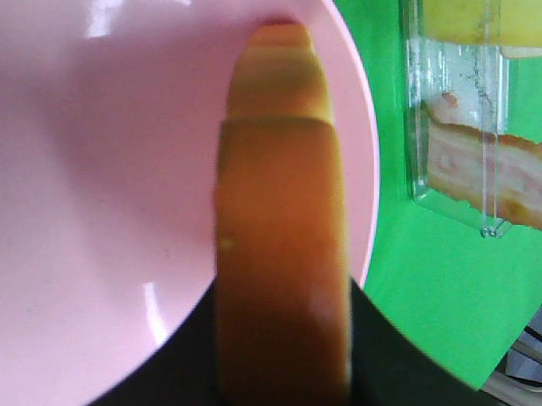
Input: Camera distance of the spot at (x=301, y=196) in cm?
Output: 6.6 cm
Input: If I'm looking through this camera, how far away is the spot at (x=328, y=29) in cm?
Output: 16.7 cm
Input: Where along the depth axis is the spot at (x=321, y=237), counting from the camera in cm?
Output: 6.6 cm
